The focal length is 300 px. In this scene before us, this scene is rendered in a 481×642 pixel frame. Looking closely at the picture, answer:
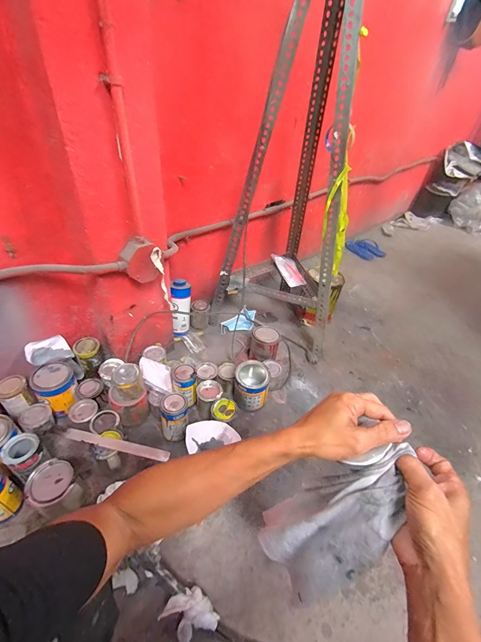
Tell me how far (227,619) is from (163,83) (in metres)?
1.175

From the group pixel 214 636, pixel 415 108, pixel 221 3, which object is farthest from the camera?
pixel 415 108

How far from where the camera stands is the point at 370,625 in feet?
1.830

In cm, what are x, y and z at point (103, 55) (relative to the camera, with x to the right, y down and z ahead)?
(-24.3, -47.4, 53.2)

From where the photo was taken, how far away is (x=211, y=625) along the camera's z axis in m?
0.530

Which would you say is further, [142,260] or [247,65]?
[247,65]

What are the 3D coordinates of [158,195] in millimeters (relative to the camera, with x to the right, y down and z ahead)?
(-207, -316, 754)

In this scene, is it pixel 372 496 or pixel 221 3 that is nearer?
pixel 372 496

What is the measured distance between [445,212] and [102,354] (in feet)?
8.701

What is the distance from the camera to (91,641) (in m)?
0.304

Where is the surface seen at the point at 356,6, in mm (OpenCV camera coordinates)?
(252, -680, 644)

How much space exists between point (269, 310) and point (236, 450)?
100.2cm

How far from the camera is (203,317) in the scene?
45.31 inches

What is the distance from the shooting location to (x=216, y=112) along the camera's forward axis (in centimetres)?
87.9

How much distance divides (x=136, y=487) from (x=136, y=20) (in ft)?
2.534

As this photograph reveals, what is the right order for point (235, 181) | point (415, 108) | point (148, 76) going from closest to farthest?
point (148, 76) → point (235, 181) → point (415, 108)

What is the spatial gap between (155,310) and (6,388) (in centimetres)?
41.7

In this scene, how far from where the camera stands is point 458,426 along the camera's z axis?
0.914 meters

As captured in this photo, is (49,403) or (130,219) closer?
(130,219)

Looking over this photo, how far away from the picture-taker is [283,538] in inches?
17.14

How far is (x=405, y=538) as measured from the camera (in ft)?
0.939

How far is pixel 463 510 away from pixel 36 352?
0.963 meters

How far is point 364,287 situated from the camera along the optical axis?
1543 millimetres
